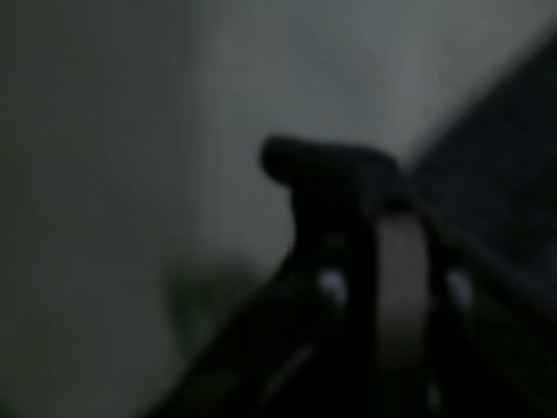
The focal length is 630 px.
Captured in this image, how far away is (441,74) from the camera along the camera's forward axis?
16.1cm

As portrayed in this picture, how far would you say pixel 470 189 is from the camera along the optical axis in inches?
5.63

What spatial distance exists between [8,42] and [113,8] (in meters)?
0.03

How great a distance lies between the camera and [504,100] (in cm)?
15.0

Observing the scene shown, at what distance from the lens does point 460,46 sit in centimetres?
16.3

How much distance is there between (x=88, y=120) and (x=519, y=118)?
0.11 metres

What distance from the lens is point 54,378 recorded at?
0.16 m

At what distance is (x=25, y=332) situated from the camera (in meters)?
0.16

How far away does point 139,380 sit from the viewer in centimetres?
15.4

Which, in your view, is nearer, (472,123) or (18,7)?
(472,123)

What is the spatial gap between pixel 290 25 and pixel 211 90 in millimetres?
27

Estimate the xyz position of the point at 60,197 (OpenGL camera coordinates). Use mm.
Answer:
(-54, 2, -171)

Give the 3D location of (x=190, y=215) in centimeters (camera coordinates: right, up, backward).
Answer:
(-2.1, -0.2, -16.3)

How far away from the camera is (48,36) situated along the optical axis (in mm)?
184

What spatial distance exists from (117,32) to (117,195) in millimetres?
44

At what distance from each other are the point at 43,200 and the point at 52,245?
12 millimetres

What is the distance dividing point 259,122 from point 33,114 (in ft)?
0.19

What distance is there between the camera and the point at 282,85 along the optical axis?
16.9 cm

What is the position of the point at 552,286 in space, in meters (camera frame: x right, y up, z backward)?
(0.062, -0.017, -0.132)
